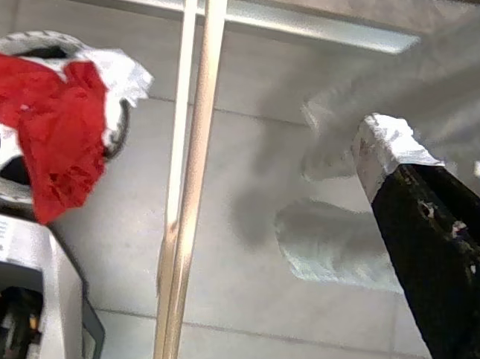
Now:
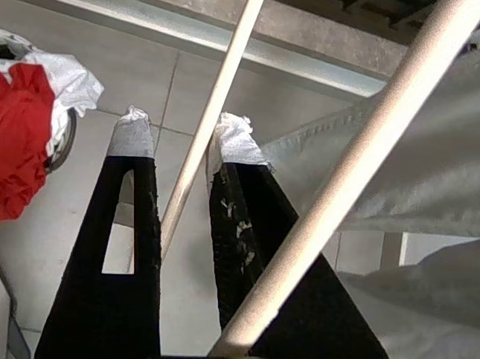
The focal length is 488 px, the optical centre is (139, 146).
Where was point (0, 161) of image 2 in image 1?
[61, 154]
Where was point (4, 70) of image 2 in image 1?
[58, 70]
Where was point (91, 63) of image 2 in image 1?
[138, 54]
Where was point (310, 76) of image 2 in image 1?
[359, 43]
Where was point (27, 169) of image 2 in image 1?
[86, 160]
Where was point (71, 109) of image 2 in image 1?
[123, 100]
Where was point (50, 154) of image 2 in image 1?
[107, 144]
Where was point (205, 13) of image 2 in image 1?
out of view
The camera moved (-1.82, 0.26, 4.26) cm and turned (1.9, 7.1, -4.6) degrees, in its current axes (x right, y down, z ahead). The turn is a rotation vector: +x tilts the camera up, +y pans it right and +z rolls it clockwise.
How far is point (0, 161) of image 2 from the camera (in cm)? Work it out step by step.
Match in image 1: (61, 154)
Lens distortion: small
With the camera's turn undone = (61, 154) rotated by (-1.9, -7.1, 4.6) degrees = (-4, 162)
Parallax in x = -4 - 0 = -4 px, too small to triangulate
Depth by eye ≈ 86.7 cm
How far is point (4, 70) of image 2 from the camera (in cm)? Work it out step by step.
Match in image 1: (58, 70)
Lens distortion: small
With the camera's turn undone = (58, 70) rotated by (-1.9, -7.1, 4.6) degrees = (1, 76)
Parallax in y = 76 - 70 = 6 px, too small to triangulate
Depth by eye ≈ 93.0 cm
